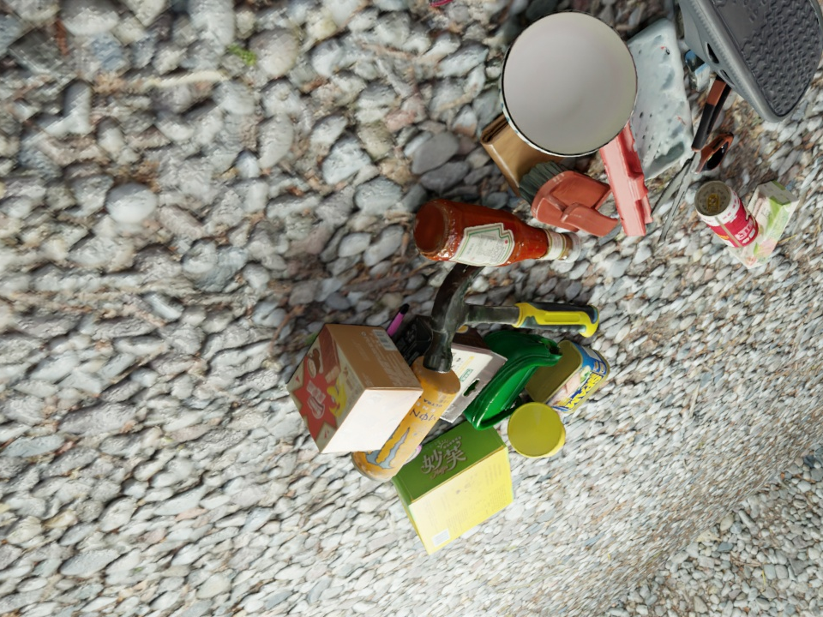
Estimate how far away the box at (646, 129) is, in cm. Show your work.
Edge pixels: (675, 28), (623, 228)
Actual size across the view ≈ 21.1 cm
Apparent size = sqrt((675 - 623)^2 + (228 - 28)^2) = 207 px
Focal length ≈ 790 px
Distance from the camera = focal length * actual size / apparent size = 790 * 21.1 / 207 = 80.5 cm
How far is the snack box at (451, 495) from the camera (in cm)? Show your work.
Edge pixels: (406, 514), (507, 450)
Actual size across the view ≈ 17.4 cm
Apparent size = sqrt((507 - 406)^2 + (514 - 450)^2) = 120 px
Distance from the camera = focal length * actual size / apparent size = 790 * 17.4 / 120 = 114.5 cm
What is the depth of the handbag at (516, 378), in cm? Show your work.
Edge pixels: (553, 340), (474, 428)
Actual size across the view ≈ 15.1 cm
Apparent size = sqrt((553 - 474)^2 + (428 - 340)^2) = 118 px
Distance from the camera = focal length * actual size / apparent size = 790 * 15.1 / 118 = 101.1 cm
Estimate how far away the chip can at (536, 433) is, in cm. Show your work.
Edge pixels: (506, 430), (565, 430)
Actual size across the view ≈ 8.2 cm
Apparent size = 565 - 506 = 59 px
Distance from the camera = focal length * actual size / apparent size = 790 * 8.2 / 59 = 109.8 cm
